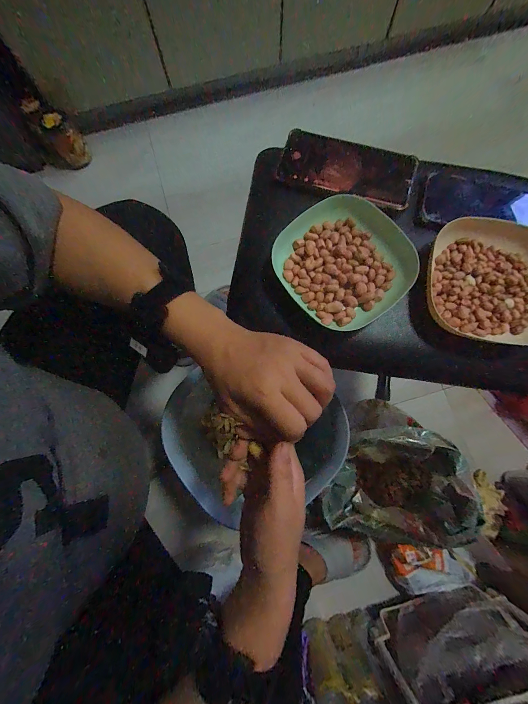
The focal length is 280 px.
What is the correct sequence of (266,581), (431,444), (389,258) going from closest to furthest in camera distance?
1. (266,581)
2. (389,258)
3. (431,444)

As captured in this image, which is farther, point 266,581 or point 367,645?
point 367,645

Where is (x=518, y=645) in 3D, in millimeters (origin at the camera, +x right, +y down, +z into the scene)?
(433, 498, 474)

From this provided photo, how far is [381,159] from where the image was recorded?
336 mm

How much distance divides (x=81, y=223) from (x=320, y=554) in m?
0.738

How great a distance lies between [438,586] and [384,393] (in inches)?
16.83

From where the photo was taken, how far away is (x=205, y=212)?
0.950 meters

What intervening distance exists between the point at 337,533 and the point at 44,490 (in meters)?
0.644

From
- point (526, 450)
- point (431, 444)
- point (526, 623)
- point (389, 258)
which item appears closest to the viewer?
point (389, 258)

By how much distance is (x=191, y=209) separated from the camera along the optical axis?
0.940 meters

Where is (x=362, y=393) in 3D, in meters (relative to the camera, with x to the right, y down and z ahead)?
(0.248, 0.105, 0.700)

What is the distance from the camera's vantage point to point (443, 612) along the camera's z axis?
56.0cm

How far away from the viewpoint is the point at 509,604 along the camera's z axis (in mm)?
554

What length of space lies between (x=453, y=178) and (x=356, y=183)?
4.96 inches

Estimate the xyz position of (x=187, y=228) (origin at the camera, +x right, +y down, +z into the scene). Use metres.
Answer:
(-0.271, -0.436, 0.988)

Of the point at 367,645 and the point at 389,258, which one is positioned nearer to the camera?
the point at 389,258

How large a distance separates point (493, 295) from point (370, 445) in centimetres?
27.2

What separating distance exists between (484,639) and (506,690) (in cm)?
8.1

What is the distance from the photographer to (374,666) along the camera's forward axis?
53.1 centimetres

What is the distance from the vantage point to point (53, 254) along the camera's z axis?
9.36 inches

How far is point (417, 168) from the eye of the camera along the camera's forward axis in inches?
13.34

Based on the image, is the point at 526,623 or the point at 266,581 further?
the point at 526,623

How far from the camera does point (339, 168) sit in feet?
1.114
